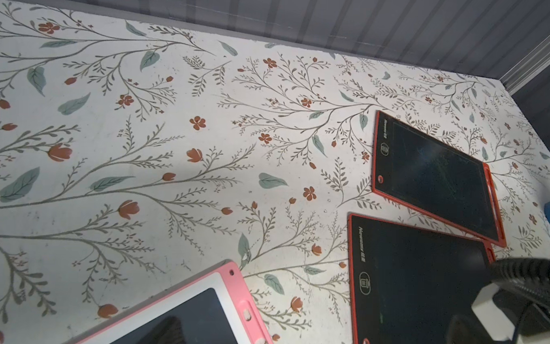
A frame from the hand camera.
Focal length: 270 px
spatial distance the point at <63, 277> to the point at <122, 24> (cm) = 26.9
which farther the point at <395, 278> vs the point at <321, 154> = point at <321, 154>
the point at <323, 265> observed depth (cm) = 27.0
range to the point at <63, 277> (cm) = 21.9
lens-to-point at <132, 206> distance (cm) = 25.4
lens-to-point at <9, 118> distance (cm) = 26.5
